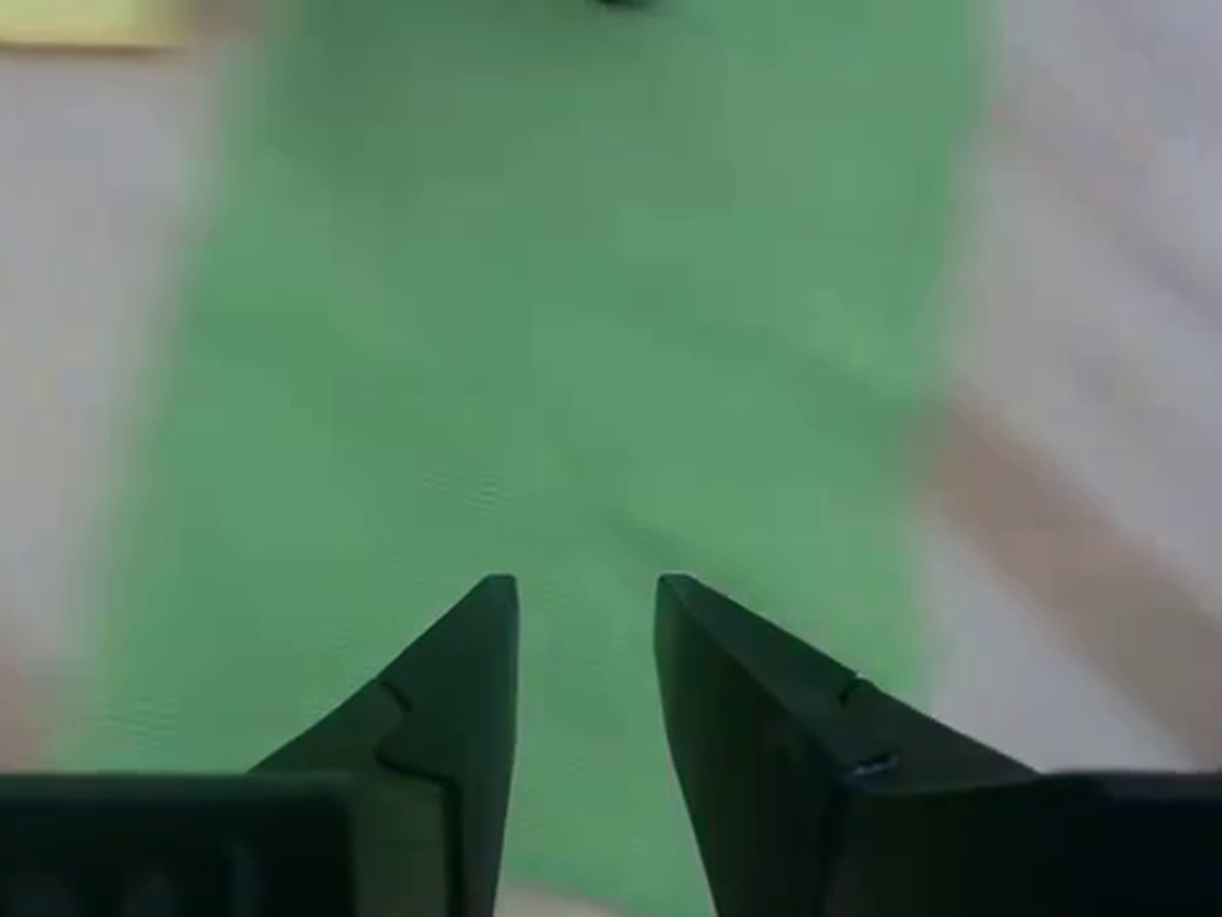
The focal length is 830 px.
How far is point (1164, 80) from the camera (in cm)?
26.3
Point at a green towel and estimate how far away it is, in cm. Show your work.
Pixel: (551, 360)
Edge pixels: (172, 333), (909, 478)
Span in the image = sqrt((909 - 172)^2 + (478 - 333)^2) = 751 px
Physical span: about 19.6 cm
Depth = focal length * physical span / span in the image = 830 * 19.6 / 751 = 21.7 cm
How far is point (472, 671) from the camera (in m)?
0.08
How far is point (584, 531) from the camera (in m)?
0.21
